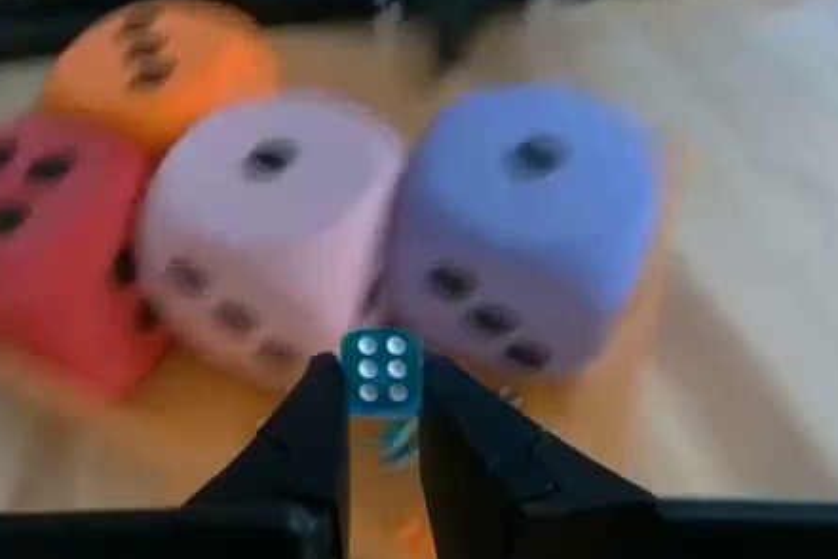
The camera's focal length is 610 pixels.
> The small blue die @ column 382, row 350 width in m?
Side to side, the width of the small blue die @ column 382, row 350 is about 0.012m.
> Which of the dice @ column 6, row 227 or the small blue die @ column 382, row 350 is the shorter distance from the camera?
Between the small blue die @ column 382, row 350 and the dice @ column 6, row 227, the nearer to the camera turns out to be the small blue die.
